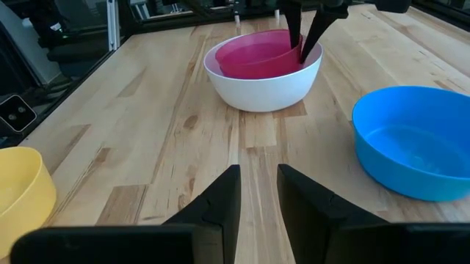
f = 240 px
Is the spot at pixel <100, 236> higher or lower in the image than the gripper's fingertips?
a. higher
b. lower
b. lower
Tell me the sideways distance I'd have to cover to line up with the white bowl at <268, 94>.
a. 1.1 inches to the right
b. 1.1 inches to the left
a. 1.1 inches to the right
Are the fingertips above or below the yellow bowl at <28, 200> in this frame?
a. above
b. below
a. above
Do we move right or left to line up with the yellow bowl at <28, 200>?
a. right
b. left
b. left
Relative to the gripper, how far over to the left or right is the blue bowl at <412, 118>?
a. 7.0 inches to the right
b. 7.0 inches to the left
a. 7.0 inches to the right
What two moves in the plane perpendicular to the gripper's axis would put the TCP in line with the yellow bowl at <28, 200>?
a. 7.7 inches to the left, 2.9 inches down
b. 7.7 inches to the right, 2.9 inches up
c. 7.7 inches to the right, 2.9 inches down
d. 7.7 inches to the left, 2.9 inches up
a. 7.7 inches to the left, 2.9 inches down
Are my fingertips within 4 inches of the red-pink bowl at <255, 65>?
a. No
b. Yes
a. No
